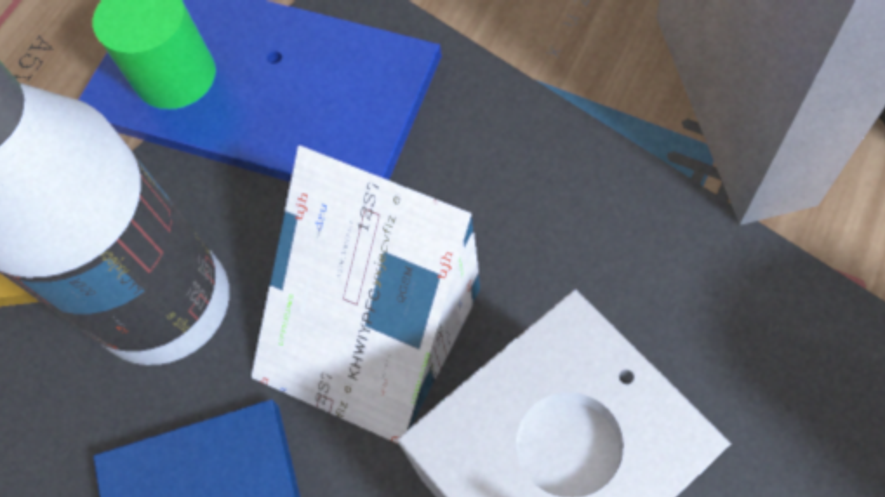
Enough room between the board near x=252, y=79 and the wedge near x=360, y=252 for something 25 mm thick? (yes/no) No.
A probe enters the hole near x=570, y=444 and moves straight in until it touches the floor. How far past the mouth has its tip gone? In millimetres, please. 11
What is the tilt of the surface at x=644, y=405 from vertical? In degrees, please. 90
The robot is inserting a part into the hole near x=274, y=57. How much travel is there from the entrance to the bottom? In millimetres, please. 5
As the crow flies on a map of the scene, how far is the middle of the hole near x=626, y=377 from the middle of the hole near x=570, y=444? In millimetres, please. 26
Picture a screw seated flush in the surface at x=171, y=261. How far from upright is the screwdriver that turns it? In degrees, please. 90
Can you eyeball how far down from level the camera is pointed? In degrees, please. 64
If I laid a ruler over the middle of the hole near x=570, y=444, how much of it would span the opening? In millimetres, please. 30
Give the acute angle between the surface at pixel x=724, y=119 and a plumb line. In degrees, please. 0
